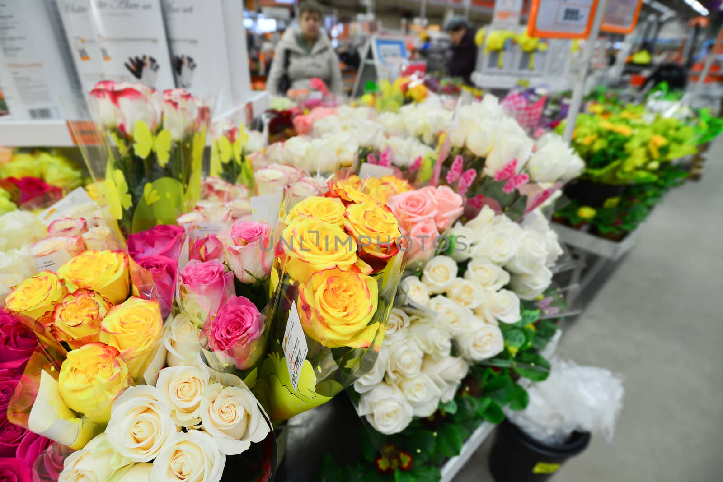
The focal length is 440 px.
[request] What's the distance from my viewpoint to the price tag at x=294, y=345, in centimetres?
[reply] roughly 35.3 centimetres
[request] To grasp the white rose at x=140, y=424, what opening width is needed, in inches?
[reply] roughly 2.3 inches
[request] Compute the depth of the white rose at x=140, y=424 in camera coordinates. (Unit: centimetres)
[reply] roughly 33.0 centimetres
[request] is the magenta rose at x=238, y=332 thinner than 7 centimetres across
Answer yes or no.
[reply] yes
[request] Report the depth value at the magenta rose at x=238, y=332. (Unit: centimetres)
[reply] roughly 34.1 centimetres
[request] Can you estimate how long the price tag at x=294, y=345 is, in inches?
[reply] roughly 2.8 inches
